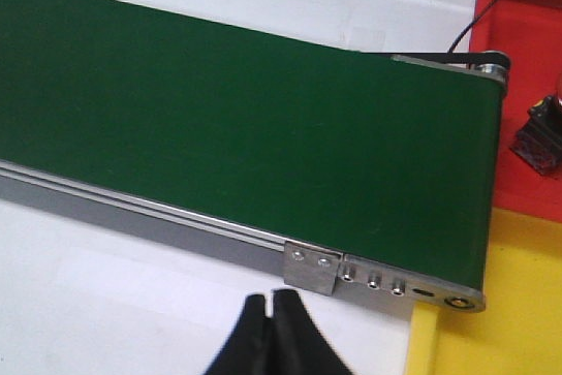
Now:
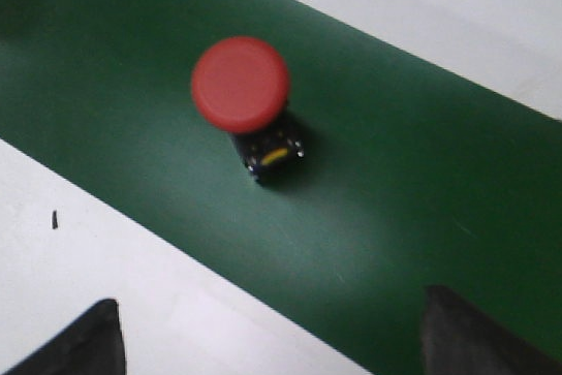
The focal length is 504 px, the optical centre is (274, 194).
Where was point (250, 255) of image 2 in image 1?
[114, 164]
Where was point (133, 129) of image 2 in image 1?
[8, 99]
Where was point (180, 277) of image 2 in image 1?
[63, 241]
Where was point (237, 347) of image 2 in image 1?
[121, 285]
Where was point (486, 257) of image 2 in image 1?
[288, 130]
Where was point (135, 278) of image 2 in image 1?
[21, 250]
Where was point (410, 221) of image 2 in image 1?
[232, 119]
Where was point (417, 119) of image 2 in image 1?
[227, 57]
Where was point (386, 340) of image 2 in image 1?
[228, 197]
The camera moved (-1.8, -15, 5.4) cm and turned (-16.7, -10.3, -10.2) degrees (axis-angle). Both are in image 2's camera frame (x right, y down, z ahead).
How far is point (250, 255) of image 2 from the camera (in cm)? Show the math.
In image 1: (114, 164)
Lens distortion: small
Without the rotation = (114, 164) rotated by (16.7, 10.3, 10.2) degrees = (223, -7)
Shift in y = -7 - 255 = -262 px
Pixels from centre = -7 - 194 = -201 px
Depth = (focal length * move down - pixels from centre * move ahead) / shift = (504 * (-15) - (-201) * 5.4) / (-262) = (-7560 - (-1085.4)) / (-262) = -6474.6 / (-262) = 24.7 cm
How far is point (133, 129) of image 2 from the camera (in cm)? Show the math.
In image 1: (8, 99)
Lens distortion: small
Without the rotation = (8, 99) rotated by (16.7, 10.3, 10.2) degrees = (127, -94)
Shift in y = -94 - 129 = -223 px
Pixels from centre = -94 - 194 = -288 px
Depth = (focal length * move down - pixels from centre * move ahead) / shift = (504 * (-15) - (-288) * 5.4) / (-223) = (-7560 - (-1555.2)) / (-223) = -6004.8 / (-223) = 26.9 cm
